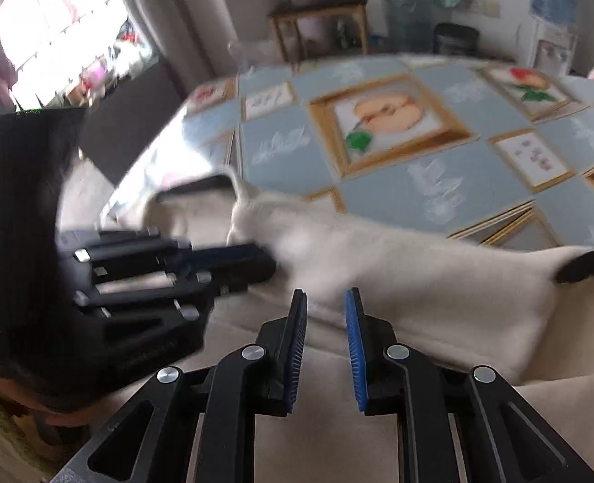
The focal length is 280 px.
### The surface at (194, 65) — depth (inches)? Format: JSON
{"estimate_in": 48.1}

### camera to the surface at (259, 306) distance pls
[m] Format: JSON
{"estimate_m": 0.152}

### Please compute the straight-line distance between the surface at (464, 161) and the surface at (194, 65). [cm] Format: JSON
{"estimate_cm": 152.4}

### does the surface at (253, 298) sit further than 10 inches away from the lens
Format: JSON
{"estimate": false}

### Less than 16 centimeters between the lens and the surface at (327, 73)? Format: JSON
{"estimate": false}

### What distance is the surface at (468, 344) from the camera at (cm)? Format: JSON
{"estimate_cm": 10.0}

